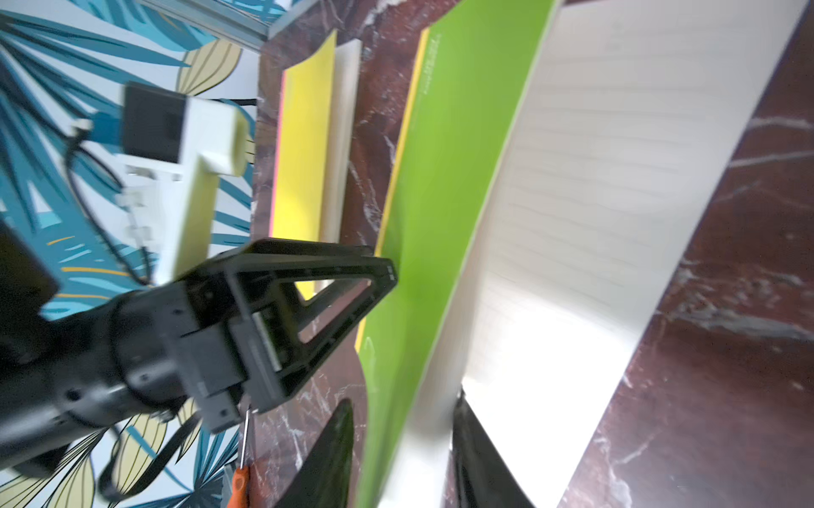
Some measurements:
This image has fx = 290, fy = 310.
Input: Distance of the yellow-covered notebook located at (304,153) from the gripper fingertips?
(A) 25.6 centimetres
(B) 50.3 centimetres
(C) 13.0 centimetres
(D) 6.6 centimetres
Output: A
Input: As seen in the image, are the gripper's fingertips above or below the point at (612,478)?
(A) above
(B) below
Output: A
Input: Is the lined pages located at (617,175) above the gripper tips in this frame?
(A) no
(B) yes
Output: B
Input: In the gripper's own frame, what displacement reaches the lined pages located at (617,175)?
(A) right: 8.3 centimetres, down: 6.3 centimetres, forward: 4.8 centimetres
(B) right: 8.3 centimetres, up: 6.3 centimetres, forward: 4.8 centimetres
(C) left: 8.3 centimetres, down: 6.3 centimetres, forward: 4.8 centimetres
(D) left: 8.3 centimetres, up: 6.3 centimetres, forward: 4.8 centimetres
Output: B
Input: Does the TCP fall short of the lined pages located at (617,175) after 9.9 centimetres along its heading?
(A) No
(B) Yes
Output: A
